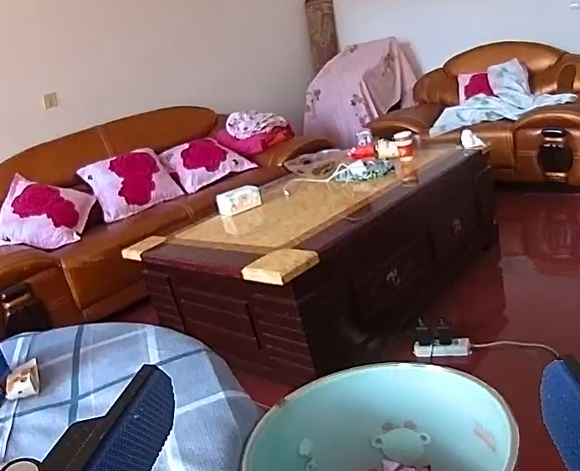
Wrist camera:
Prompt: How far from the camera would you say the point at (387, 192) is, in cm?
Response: Depth: 166.9 cm.

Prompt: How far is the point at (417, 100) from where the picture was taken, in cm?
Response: Around 367.0 cm.

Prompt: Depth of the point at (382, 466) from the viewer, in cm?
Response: Maybe 50.4 cm.

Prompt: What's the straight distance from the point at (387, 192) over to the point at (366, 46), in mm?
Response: Straight line: 2808 mm.

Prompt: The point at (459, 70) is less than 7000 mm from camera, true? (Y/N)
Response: Y.

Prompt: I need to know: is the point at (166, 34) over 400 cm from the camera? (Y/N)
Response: N.

